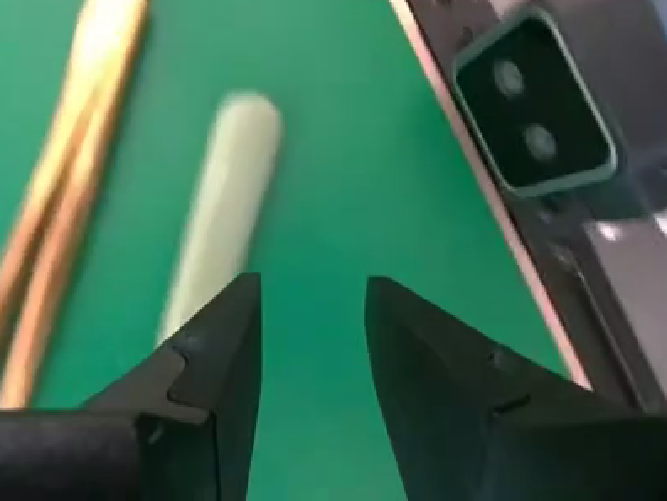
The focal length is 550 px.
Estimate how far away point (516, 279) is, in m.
0.17
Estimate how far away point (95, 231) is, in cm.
15.8
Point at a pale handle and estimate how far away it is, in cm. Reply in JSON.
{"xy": [223, 206], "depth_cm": 15.9}
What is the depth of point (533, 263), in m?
0.17
